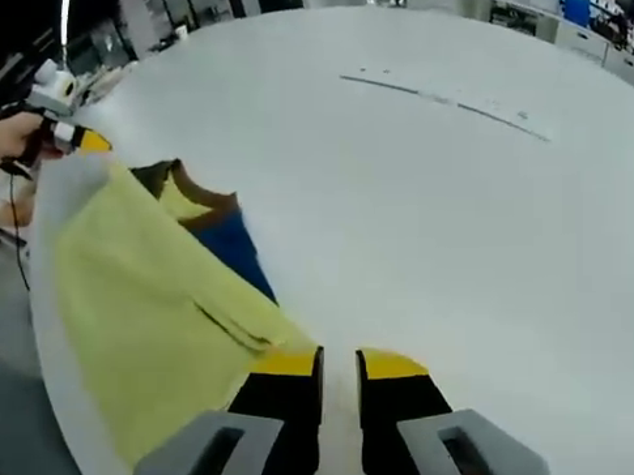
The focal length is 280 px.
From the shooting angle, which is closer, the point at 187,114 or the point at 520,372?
the point at 520,372

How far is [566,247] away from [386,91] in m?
0.270

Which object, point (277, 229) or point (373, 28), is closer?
point (277, 229)

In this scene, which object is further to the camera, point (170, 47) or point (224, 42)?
point (170, 47)

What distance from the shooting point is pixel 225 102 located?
0.378 m

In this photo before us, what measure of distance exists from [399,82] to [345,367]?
33.9 cm

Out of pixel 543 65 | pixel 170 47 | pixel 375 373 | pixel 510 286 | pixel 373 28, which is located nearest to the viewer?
pixel 375 373

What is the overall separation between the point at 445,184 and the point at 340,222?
3.61 inches

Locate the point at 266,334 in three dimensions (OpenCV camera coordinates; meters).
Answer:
(-0.031, 0.059, 0.158)

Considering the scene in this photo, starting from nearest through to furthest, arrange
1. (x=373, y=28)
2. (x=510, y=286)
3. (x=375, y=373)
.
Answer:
(x=375, y=373), (x=510, y=286), (x=373, y=28)

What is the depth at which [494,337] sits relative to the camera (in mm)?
133

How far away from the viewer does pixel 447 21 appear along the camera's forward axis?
1.672ft

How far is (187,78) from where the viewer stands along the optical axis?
53.3cm

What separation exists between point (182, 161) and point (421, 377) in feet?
1.091

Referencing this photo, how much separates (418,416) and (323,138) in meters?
0.255

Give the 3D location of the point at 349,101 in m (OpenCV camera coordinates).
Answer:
(0.037, -0.165, 0.305)

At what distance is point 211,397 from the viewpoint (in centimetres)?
14.5

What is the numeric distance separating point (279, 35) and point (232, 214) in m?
0.633

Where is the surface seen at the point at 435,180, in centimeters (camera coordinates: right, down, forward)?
(9.7, -4.6, 20.9)

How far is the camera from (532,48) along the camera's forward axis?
0.375 metres

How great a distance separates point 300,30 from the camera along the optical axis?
0.584 m

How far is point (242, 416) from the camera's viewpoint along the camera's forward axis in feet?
0.209

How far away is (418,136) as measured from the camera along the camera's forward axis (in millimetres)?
244
